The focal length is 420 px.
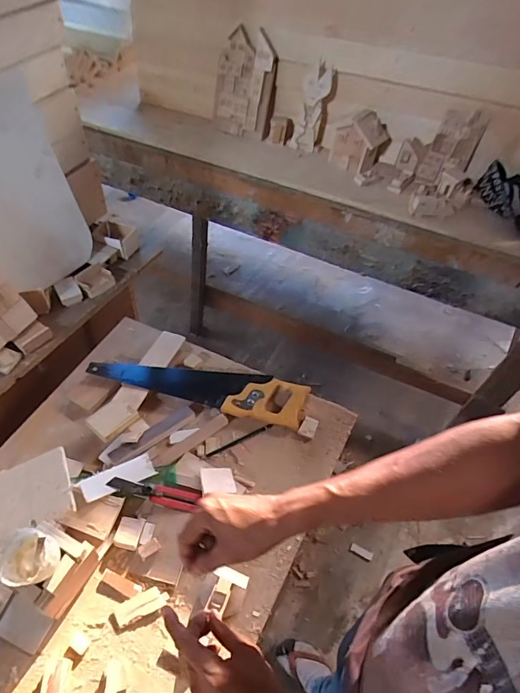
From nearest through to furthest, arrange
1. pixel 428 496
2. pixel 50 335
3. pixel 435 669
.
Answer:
pixel 435 669
pixel 428 496
pixel 50 335

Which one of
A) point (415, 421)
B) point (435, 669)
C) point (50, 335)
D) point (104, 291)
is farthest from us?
point (415, 421)

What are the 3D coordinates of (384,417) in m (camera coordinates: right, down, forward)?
(0.471, 0.297, 1.693)

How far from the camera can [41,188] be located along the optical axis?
0.854 metres

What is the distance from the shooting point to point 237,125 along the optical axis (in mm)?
1510

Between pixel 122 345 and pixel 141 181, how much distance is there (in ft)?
2.971

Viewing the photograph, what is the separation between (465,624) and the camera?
27.9cm

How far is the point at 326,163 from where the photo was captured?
147.5cm

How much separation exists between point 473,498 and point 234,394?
1.487 ft

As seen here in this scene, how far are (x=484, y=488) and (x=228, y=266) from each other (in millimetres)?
1993

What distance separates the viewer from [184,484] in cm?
63.8

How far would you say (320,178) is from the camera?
1.496 m

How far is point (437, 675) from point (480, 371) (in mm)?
1789

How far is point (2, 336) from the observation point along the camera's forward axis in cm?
77.5

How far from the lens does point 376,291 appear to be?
2171mm

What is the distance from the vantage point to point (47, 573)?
449 mm

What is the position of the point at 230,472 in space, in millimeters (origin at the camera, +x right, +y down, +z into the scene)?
(-50, 209, 665)

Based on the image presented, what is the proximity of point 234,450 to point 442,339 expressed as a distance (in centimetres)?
154.6

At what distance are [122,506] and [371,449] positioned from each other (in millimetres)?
1220

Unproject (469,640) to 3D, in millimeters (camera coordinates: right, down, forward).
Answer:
(139, 197, 273)

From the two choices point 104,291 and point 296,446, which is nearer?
point 296,446

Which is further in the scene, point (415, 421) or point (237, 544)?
point (415, 421)

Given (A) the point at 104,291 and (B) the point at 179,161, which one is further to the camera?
(B) the point at 179,161
